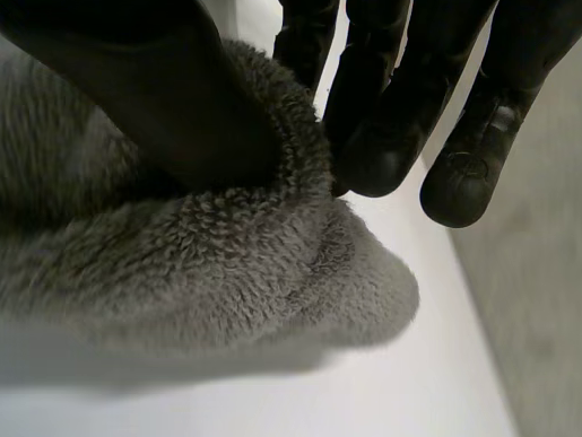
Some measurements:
The point at (x=457, y=357) lies at roughly 52 cm from the camera.
Out of the point at (x=576, y=251) and the point at (x=475, y=226), closest to the camera is the point at (x=576, y=251).
Measured from the camera, the farther of the point at (x=459, y=375) and the point at (x=324, y=409) is the point at (x=459, y=375).
In this image, the depth of the point at (x=569, y=228) is roughly 59 cm.
The distance from the camera to the point at (x=481, y=295) is 65 cm.
A straight line from the point at (x=576, y=251) to the point at (x=324, y=409) would be 47 cm long.
